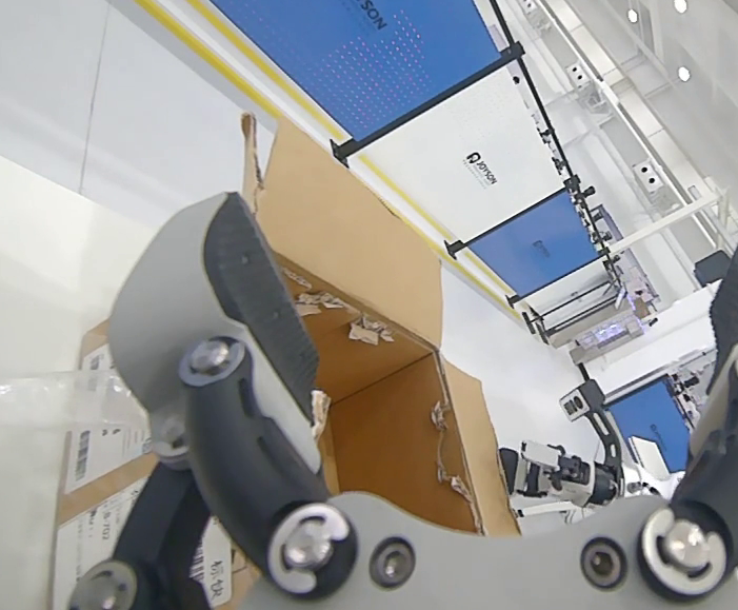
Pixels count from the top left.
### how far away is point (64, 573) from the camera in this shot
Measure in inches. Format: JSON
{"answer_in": 14.7}

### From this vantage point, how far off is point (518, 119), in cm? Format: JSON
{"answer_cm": 279.7}

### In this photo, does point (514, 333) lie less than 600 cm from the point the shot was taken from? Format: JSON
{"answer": true}

